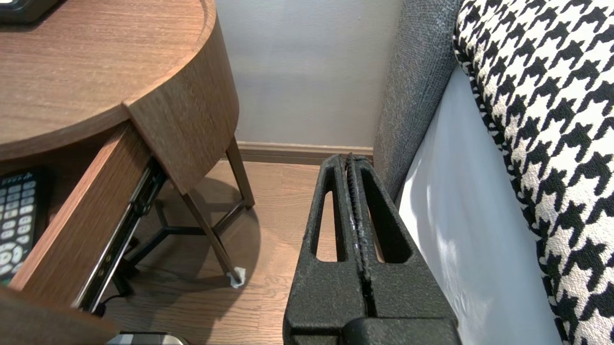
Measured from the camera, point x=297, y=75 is twenty-eight inches away.
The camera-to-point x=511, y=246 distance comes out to nine inches.
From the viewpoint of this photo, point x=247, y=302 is twenty-eight inches away.
